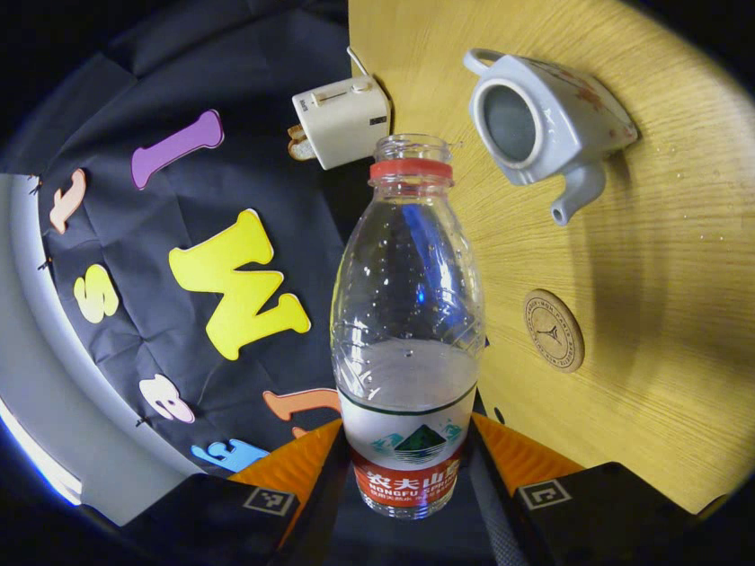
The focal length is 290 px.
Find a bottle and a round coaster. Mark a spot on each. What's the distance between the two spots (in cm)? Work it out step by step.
Bottle: at (407, 309), depth ≈ 9.0 cm
Round coaster: at (551, 324), depth ≈ 30.9 cm
Offset in the image plane ≈ 17.1 cm
Depth offset = 30.9 - 9.0 = 21.9 cm
Straight-line distance = √(offset in the image plane² + depth offset²) = √(17.1² + 21.9²) = 27.8 cm
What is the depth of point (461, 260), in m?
0.096
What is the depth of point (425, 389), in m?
0.092
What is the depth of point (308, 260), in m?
0.604
